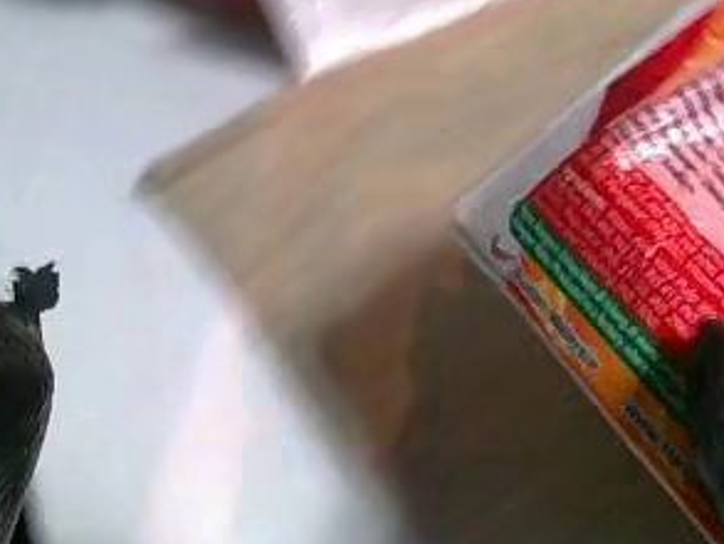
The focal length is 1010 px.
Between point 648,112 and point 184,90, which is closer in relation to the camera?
point 648,112

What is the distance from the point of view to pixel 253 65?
10.95 inches

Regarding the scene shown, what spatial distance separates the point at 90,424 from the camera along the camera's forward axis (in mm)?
196

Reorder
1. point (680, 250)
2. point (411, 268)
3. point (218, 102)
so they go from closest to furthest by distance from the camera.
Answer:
point (680, 250), point (411, 268), point (218, 102)

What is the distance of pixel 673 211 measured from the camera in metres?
0.118

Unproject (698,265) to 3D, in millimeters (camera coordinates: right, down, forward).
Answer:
(37, -1, 115)

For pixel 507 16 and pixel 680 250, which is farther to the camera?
pixel 507 16

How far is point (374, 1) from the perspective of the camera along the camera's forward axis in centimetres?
24.9

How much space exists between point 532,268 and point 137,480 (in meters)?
0.097

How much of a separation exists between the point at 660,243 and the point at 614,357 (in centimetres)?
1.4

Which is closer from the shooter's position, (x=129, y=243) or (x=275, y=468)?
(x=275, y=468)

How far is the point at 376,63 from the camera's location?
0.876ft

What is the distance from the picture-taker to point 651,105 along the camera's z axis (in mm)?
126

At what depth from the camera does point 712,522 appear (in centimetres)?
10.1

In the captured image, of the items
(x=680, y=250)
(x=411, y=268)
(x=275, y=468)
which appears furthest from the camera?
(x=411, y=268)

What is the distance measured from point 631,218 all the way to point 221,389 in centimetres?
10.4

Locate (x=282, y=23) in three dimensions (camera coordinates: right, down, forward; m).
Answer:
(-0.020, -0.061, 0.247)

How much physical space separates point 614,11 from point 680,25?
0.490 feet

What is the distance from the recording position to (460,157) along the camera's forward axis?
9.35 inches

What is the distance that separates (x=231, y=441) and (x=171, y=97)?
0.120 metres

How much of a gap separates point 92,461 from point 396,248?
0.255ft

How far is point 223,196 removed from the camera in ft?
0.786

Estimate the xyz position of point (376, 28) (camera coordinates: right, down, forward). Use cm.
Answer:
(0.4, -6.2, 25.4)
